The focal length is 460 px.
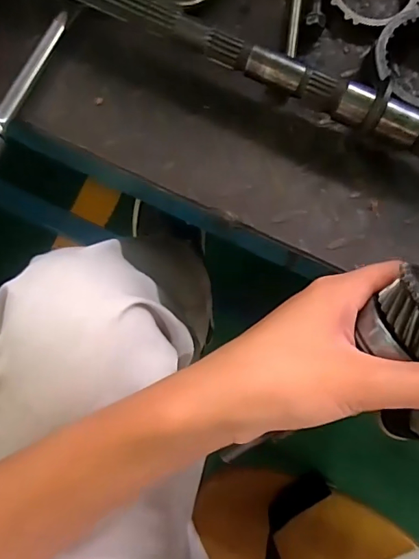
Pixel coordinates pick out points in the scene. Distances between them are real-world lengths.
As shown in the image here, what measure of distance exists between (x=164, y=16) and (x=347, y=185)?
15.5 cm

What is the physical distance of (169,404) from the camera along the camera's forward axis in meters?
0.200

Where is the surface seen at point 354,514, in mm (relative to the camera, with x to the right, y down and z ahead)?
(172, 280, 536)

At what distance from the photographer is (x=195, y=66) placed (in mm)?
313

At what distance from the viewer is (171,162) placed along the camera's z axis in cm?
30.2

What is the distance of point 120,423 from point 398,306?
13.6cm

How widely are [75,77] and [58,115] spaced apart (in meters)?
0.029

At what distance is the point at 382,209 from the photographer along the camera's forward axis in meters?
0.311

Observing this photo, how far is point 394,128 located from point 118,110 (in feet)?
0.568

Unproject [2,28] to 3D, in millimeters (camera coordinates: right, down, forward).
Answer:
(-137, -164, 309)

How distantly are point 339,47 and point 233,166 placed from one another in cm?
11.5

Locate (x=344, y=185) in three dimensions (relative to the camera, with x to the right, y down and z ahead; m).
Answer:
(0.088, -0.061, 0.312)

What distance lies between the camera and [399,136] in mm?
291

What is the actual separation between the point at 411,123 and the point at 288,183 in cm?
7.9

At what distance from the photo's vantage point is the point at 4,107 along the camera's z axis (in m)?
0.289

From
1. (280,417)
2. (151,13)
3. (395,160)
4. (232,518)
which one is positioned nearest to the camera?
(280,417)

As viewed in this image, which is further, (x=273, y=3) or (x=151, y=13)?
(x=273, y=3)

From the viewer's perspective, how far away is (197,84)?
1.030ft

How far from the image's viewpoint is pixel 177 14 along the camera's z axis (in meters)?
0.290

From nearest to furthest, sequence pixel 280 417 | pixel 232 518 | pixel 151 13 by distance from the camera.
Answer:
pixel 280 417 < pixel 151 13 < pixel 232 518

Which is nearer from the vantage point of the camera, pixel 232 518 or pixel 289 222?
pixel 289 222

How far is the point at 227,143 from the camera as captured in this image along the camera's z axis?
1.018 ft

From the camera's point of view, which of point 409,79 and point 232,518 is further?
point 232,518
